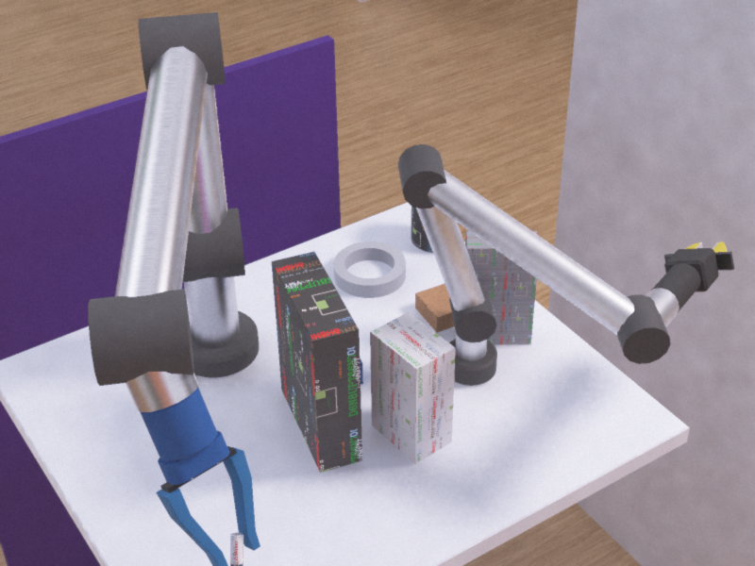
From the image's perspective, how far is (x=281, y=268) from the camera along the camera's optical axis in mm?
1550

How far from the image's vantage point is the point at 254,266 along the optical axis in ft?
6.29

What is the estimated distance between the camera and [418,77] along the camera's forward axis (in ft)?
13.31

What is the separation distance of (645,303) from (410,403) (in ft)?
1.02

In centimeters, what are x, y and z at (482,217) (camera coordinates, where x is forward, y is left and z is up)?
(148.1, -12.5, 7.8)

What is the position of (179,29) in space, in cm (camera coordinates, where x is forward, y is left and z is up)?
(151.2, 24.0, 30.7)

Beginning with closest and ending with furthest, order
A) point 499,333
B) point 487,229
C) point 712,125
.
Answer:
point 487,229 < point 499,333 < point 712,125

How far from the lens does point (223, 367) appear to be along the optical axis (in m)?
1.71

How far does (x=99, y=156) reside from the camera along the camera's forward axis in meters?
1.98

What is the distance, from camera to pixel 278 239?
2.29m

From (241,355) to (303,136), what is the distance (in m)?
0.60

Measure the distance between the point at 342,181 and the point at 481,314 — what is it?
2.00 metres

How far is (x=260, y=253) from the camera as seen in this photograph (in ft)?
7.48

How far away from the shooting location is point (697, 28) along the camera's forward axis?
1.83m

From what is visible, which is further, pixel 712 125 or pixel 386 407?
pixel 712 125

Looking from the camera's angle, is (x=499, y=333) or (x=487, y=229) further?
(x=499, y=333)

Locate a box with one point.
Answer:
(411, 386)

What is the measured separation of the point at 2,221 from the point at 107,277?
23.1cm
